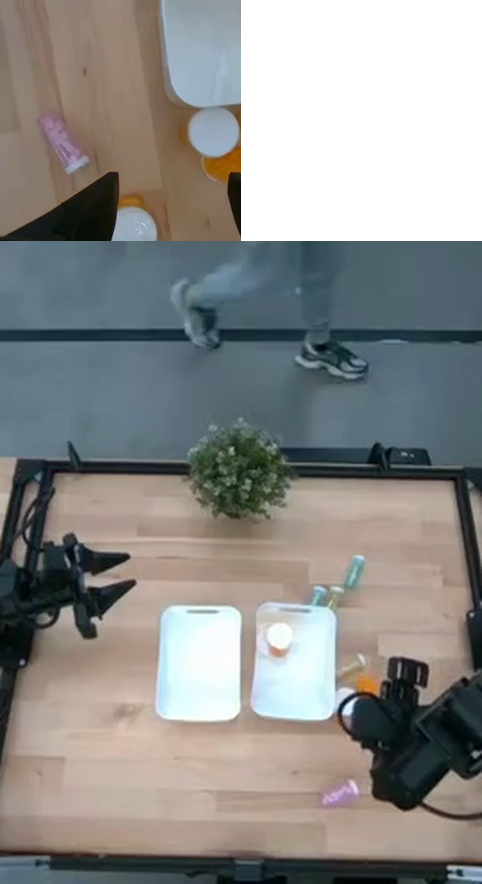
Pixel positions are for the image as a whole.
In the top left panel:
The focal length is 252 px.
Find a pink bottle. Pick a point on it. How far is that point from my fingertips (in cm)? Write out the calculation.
Where the fingertips would meet: at (179, 182), depth ≈ 10.9 cm
Pink bottle: at (64, 143), depth ≈ 25.6 cm
Ahead = object depth - fingertip depth = 25.6 - 10.9 = 14.7 cm
Right of the fingertips ≈ -10.3 cm
Down from the fingertips ≈ -1.5 cm
Total distance = √(ahead² + right² + down²) = √(14.7² + (-10.3)² + (-1.5)²) = 18.0 cm
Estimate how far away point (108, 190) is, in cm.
8.5
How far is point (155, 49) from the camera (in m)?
0.28
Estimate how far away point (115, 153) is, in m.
0.28
